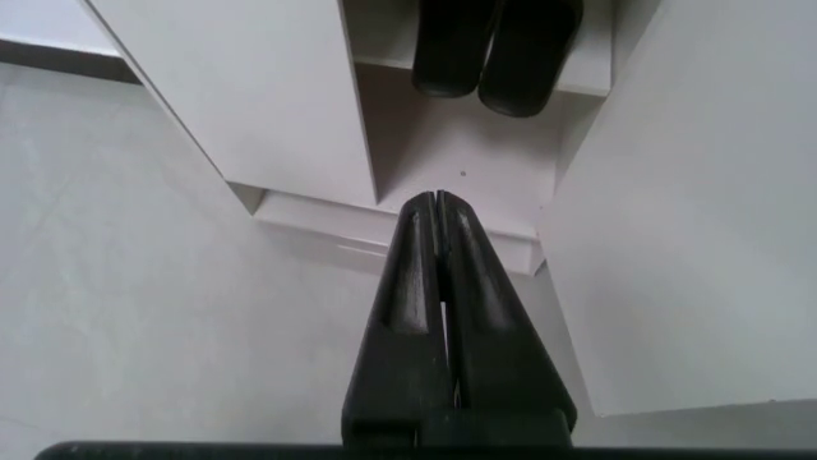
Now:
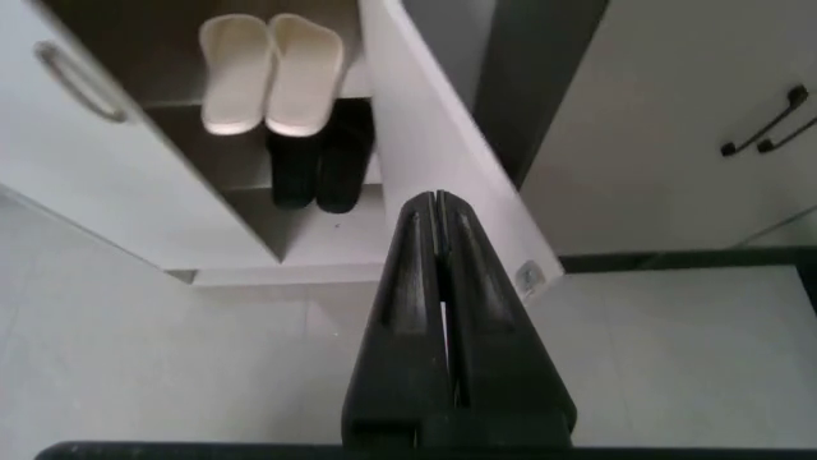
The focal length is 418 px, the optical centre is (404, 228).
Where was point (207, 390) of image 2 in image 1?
[251, 342]
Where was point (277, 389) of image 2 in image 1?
[337, 363]
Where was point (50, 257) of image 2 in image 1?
[124, 155]
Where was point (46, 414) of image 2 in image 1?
[70, 322]
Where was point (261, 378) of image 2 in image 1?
[319, 345]
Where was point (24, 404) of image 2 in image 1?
[53, 304]
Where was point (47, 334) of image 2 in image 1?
[98, 234]
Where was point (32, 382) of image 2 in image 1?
[67, 282]
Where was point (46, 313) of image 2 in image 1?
[103, 212]
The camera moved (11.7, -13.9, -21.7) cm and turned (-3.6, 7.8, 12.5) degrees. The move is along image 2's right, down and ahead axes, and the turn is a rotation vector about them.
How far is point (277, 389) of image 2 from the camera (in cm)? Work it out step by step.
Same point in image 1: (337, 363)
Lens distortion: small
Corrected for the turn = (337, 363) rotated by (3.6, -7.8, -12.5) degrees = (308, 355)
Disparity in y = 355 - 389 = -34 px
Pixels from centre = 355 - 228 = 127 px
Depth = (focal length * move down - pixels from centre * move ahead) / disparity = (418 * (-13.9) - 127 * (-21.7)) / (-34) = (-5810.2 - (-2755.9)) / (-34) = -3054.3 / (-34) = 89.8 cm
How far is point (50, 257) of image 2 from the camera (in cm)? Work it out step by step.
Same point in image 1: (124, 155)
Lens distortion: small
Corrected for the turn = (124, 155) rotated by (3.6, -7.8, -12.5) degrees = (16, 195)
Disparity in y = 195 - 257 = -62 px
Pixels from centre = 195 - 228 = -33 px
Depth = (focal length * move down - pixels from centre * move ahead) / disparity = (418 * (-13.9) - (-33) * (-21.7)) / (-62) = (-5810.2 - 716.1) / (-62) = -6526.3 / (-62) = 105.3 cm
